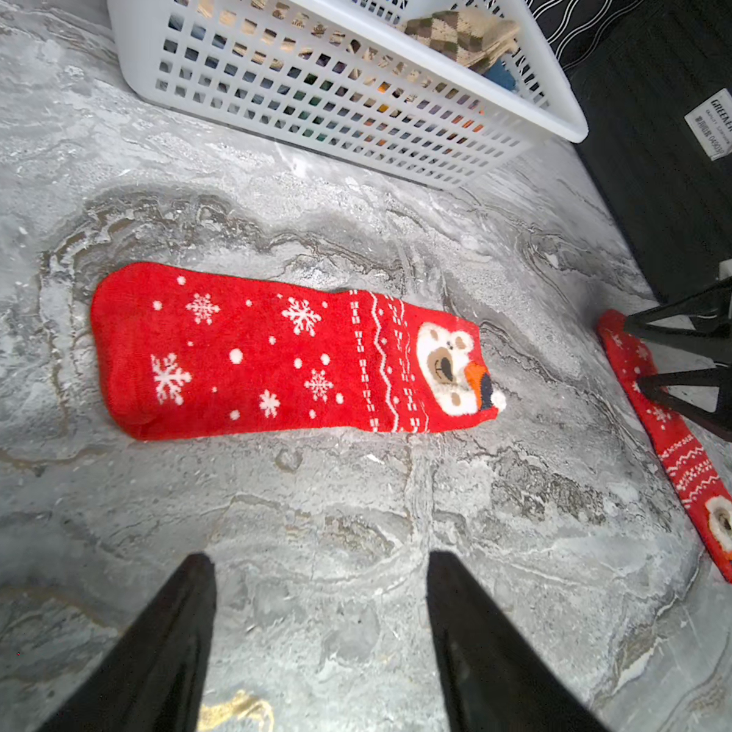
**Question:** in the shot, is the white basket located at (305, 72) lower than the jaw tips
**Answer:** no

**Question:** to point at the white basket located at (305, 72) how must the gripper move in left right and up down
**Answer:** left 1.0cm; up 11.3cm

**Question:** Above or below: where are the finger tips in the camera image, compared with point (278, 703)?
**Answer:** above

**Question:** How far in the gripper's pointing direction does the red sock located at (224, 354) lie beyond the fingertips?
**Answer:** 12.0cm

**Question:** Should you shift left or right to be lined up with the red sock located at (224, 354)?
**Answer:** left

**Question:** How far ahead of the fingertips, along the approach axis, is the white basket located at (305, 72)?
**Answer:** 20.3cm

